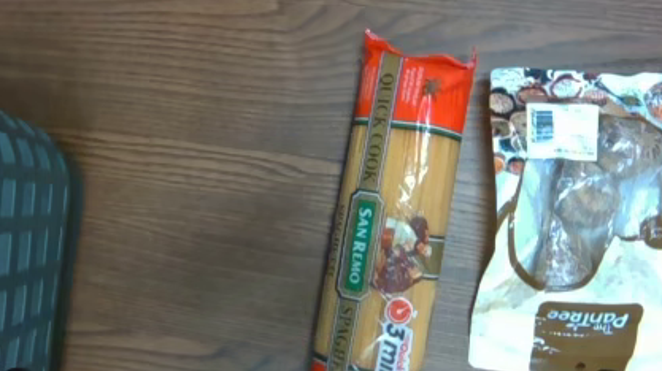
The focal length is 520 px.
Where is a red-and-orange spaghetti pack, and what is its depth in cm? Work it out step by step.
Location: (388, 241)
Endpoints: (332, 239), (440, 259)
Apparent span = √((440 - 332)² + (259 - 239)²) = 110 px
True span ≈ 8.0 cm
Distance = focal length × true span / apparent span = 520 × 8.0 / 110 = 37.8 cm
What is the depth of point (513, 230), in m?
0.37
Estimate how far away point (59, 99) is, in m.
0.43
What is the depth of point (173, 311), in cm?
42.6
